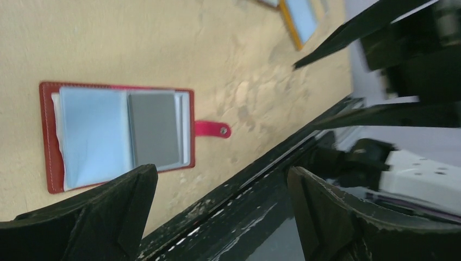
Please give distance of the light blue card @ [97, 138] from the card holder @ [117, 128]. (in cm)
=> 2.2 cm
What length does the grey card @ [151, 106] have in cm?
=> 8.7 cm
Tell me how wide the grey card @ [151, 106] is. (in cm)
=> 5.4 cm
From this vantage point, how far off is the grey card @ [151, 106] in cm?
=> 26.7 cm
